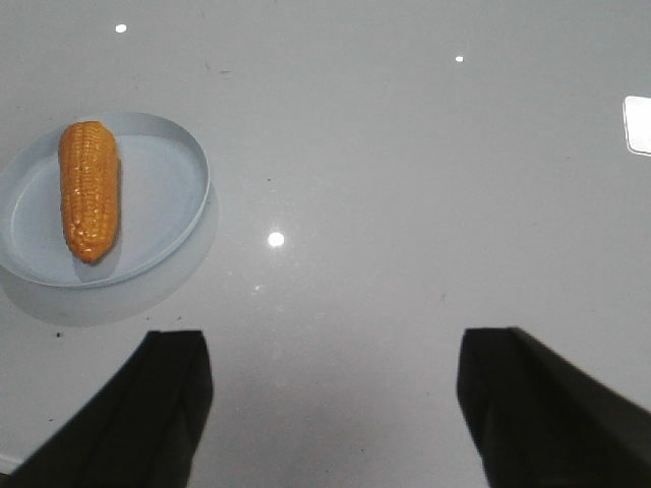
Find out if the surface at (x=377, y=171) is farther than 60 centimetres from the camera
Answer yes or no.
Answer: no
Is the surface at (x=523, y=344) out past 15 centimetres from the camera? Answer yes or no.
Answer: no
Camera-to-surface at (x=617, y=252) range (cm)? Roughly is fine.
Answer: 40 centimetres
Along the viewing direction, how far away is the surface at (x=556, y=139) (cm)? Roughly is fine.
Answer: 47 centimetres
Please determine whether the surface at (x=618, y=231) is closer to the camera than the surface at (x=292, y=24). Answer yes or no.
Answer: yes
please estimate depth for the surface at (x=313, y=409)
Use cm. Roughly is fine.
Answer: 34 centimetres
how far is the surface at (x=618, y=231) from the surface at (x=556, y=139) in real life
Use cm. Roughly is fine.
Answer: 10 centimetres
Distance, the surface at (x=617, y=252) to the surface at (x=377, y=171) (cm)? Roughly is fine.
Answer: 20 centimetres
